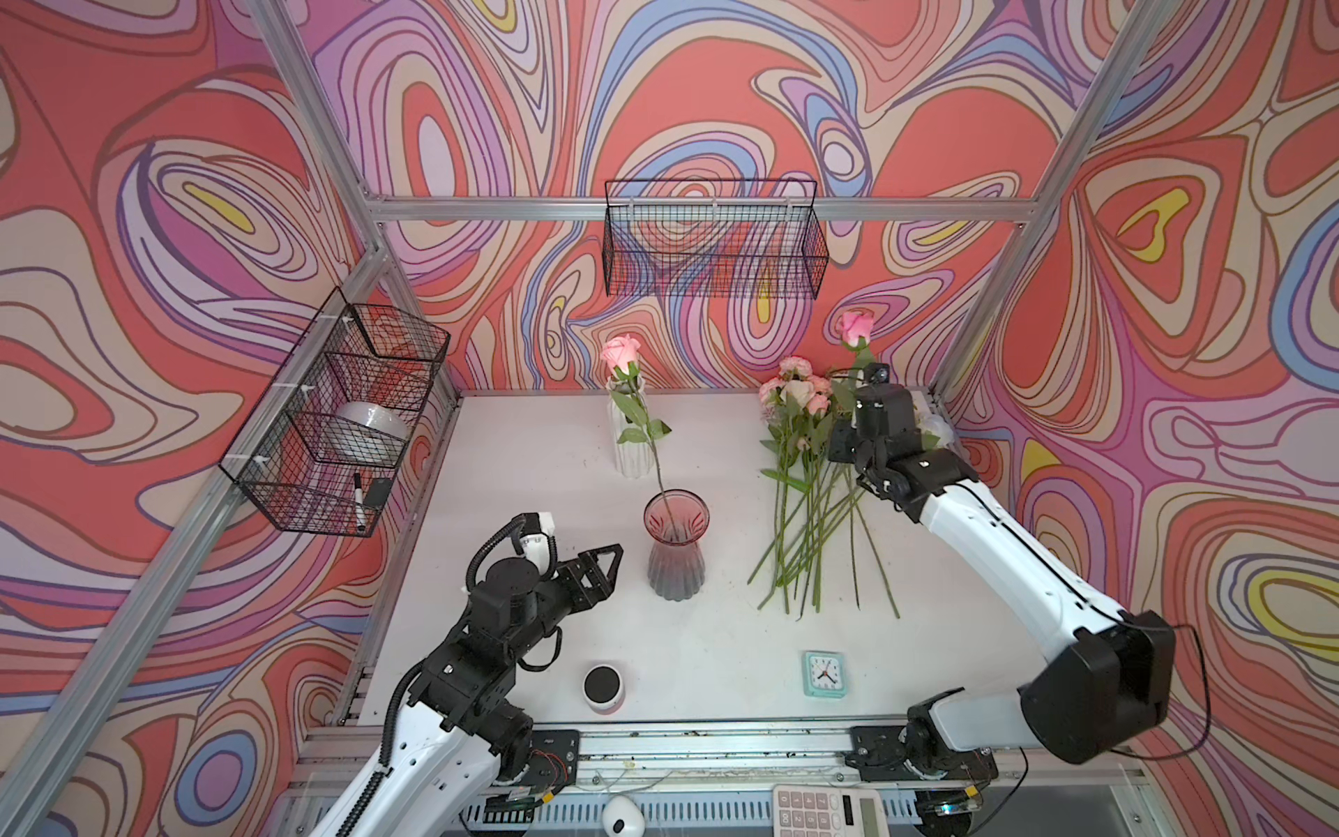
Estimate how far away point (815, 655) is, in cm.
81.7
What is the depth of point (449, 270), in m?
1.027
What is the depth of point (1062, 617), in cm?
43.5
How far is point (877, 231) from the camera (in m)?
0.998
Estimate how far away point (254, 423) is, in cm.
66.9
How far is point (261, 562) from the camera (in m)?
0.695
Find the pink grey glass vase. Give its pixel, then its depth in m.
(676, 520), 0.820 m
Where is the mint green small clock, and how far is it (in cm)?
(824, 671), 80.9 cm
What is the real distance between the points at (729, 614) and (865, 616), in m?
0.238
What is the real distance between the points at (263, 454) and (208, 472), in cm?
5.6
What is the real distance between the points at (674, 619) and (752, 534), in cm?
22.3
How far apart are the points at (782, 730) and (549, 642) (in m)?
0.398
